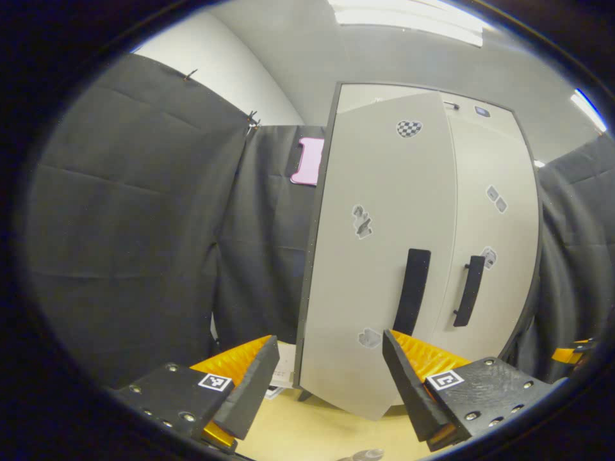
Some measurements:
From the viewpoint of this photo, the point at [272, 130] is 1139 millimetres away.
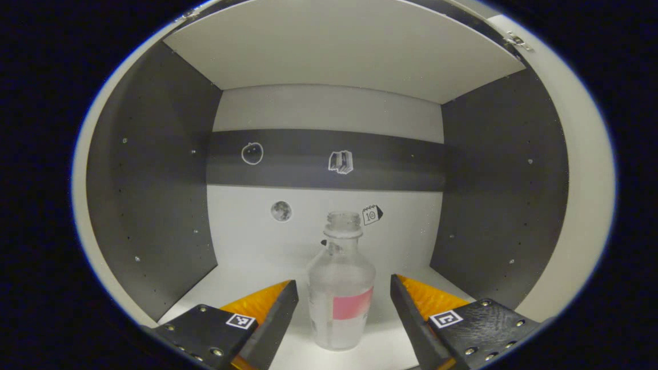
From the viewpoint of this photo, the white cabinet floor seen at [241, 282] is 294 millimetres away.
